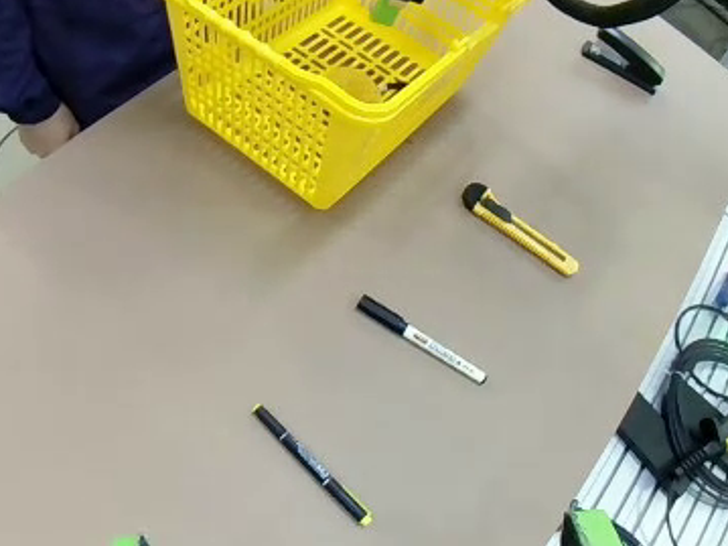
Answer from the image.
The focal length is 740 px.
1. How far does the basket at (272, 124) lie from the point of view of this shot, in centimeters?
63.7 cm
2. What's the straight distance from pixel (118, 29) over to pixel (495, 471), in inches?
23.6 in
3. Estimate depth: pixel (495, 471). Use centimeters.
62.6 cm
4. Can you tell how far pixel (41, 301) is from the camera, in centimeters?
60.2 cm
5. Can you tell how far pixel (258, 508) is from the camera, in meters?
0.560 m
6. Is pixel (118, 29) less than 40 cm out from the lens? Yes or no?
no
